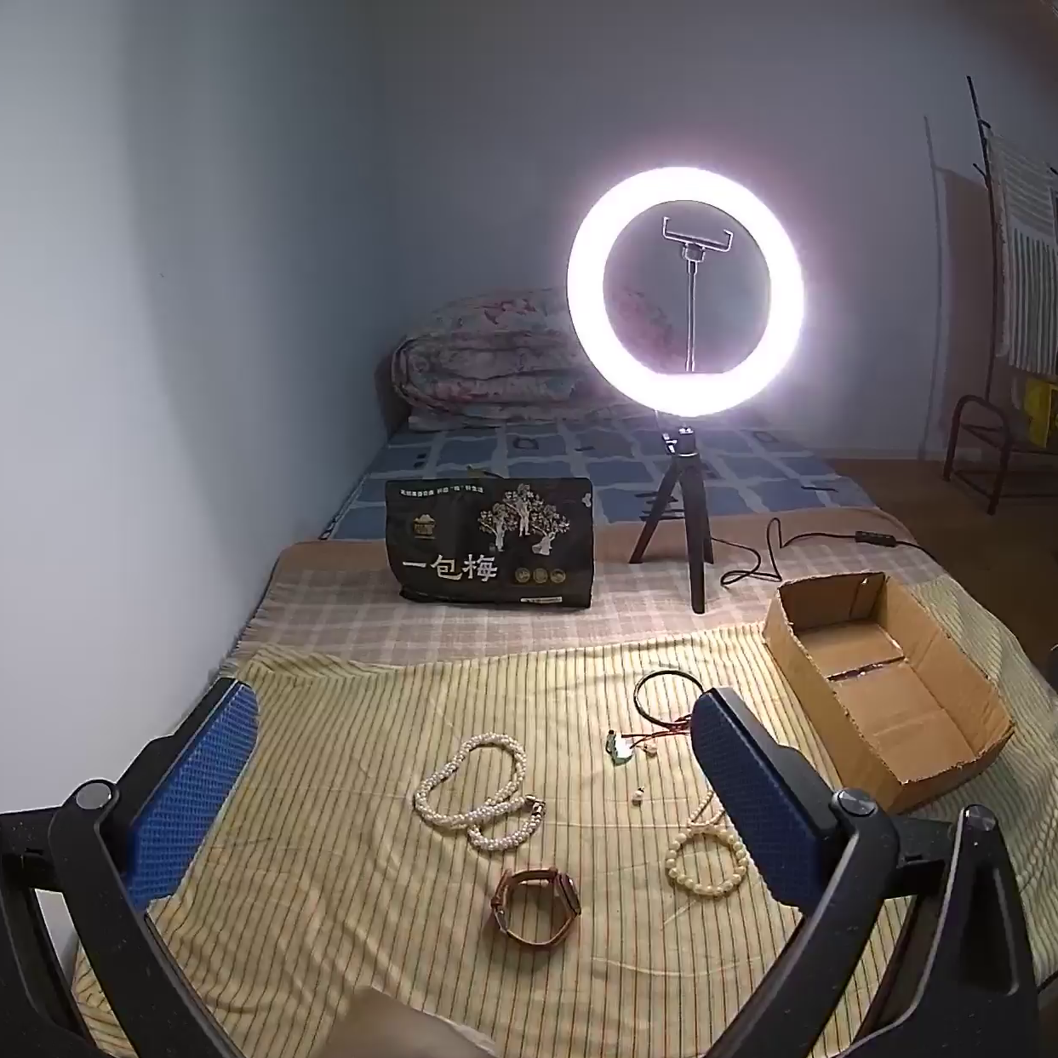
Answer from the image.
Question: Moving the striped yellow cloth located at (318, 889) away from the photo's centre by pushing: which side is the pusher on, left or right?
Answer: right

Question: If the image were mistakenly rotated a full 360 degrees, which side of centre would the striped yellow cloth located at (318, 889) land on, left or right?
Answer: left

